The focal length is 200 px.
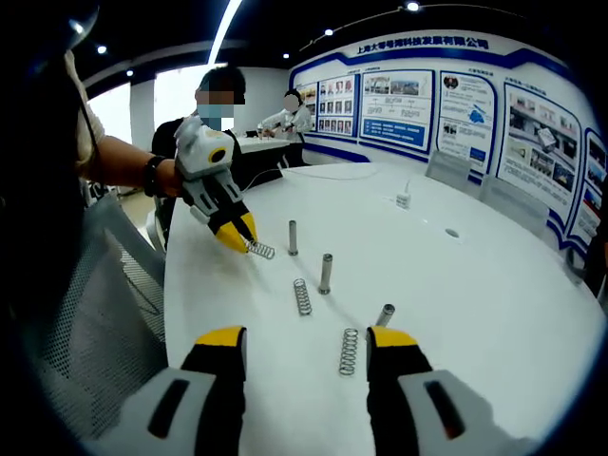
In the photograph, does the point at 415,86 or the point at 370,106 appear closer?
the point at 415,86

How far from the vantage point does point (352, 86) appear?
7.713ft

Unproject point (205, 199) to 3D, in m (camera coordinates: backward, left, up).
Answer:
(-0.240, 0.136, 0.048)

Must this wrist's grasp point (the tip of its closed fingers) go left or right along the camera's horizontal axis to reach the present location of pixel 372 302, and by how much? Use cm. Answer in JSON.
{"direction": "right", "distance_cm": 8.0}

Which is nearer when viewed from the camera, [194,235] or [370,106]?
[194,235]

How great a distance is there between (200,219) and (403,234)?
378mm

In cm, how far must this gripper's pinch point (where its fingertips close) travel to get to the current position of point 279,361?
8.6

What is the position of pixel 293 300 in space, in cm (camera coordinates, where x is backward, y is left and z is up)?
(-24.4, 1.9, -8.3)

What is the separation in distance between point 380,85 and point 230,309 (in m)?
2.868

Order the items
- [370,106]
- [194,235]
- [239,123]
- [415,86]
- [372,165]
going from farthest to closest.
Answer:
[239,123], [370,106], [415,86], [372,165], [194,235]

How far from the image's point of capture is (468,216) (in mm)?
518

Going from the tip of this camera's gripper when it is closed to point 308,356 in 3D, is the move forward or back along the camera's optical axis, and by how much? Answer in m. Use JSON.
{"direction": "forward", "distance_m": 0.052}

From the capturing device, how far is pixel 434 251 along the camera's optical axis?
1.123 feet

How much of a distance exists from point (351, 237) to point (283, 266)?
15.0 cm

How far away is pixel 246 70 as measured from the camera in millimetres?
3131

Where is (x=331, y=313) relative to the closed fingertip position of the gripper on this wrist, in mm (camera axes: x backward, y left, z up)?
(-101, -24, -33)

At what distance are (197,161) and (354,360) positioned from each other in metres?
0.291

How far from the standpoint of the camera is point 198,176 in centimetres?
23.6

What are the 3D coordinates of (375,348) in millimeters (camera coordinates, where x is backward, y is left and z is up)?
(-83, -33, -56)

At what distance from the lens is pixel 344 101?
8.584ft

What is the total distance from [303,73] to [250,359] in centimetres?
466.7

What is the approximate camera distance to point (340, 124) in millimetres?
2880

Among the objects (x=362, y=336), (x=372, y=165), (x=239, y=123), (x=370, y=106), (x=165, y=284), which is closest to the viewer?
(x=362, y=336)

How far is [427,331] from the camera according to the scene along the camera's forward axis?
19.5cm

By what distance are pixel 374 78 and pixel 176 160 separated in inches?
112.85

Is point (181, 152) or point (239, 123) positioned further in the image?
point (239, 123)

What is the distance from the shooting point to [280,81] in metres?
3.648
